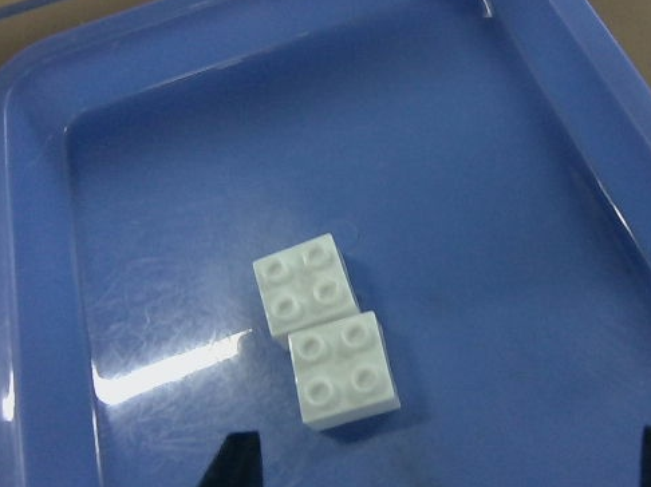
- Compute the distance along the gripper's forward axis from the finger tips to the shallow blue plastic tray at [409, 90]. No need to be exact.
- About 14 centimeters
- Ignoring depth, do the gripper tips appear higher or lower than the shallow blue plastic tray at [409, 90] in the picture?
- Lower
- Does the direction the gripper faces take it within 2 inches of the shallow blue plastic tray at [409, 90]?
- No
